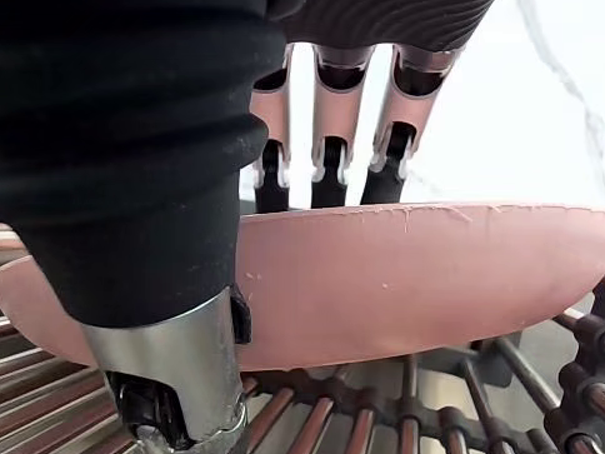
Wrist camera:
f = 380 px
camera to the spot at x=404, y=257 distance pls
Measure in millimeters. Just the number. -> 85
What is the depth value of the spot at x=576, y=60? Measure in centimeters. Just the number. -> 35.9
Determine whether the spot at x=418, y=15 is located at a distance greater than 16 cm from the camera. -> No
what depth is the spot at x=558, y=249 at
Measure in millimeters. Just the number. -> 90
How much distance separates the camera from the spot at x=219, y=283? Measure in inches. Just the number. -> 2.4
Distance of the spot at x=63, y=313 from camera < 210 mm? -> Yes
